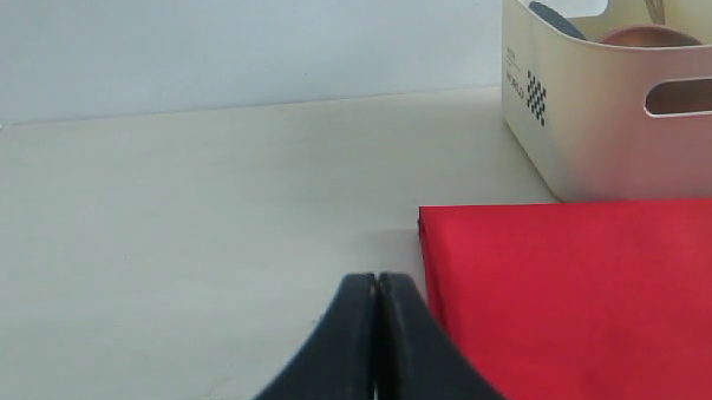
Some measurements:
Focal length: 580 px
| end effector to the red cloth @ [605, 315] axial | 198 millimetres |
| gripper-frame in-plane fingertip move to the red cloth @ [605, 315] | 137 millimetres right, 140 millimetres down |
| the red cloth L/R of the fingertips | right |
